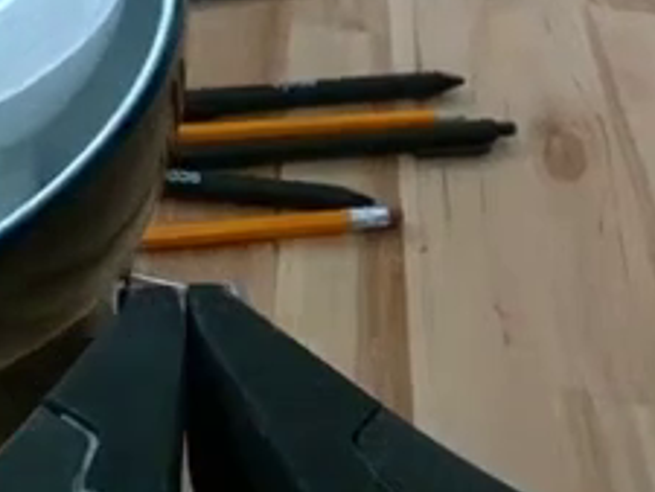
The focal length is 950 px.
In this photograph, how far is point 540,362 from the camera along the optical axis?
332 millimetres

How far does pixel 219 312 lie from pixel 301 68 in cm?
31.6

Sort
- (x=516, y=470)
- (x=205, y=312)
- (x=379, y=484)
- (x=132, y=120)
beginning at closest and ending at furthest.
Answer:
(x=379, y=484) → (x=205, y=312) → (x=132, y=120) → (x=516, y=470)

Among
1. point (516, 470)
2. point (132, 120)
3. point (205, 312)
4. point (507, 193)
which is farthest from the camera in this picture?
point (507, 193)

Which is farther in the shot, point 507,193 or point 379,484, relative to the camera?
point 507,193

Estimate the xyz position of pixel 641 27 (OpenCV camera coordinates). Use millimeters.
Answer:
(140, -101, 464)

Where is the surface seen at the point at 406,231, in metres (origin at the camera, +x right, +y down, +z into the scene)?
(0.026, -0.006, 0.355)

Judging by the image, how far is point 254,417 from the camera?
0.074 m

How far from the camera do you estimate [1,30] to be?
144 millimetres

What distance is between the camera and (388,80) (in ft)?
1.294

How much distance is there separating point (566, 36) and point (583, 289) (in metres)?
0.144

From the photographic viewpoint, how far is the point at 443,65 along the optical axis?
1.376 feet

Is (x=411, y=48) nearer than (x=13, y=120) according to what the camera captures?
No

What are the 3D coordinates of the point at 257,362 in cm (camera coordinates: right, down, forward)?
(-0.6, 1.0, 8.4)

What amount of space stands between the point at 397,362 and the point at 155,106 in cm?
19.2

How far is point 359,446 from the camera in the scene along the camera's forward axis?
0.071 meters

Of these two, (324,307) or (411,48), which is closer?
(324,307)

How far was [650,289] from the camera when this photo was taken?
36.3 cm

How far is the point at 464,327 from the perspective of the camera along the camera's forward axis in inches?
13.18

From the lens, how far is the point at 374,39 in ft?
1.380

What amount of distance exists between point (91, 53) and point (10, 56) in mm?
13

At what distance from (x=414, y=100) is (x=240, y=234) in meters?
0.110
